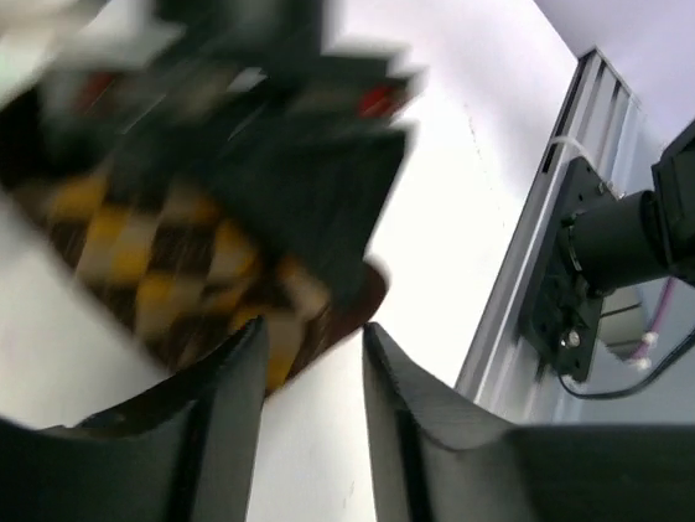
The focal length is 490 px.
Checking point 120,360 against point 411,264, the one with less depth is point 120,360.
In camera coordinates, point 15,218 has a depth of eighteen centimetres.
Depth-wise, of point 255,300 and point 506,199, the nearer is point 255,300.
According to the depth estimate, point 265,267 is nineteen centimetres from the camera.
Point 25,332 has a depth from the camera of seventeen centimetres.
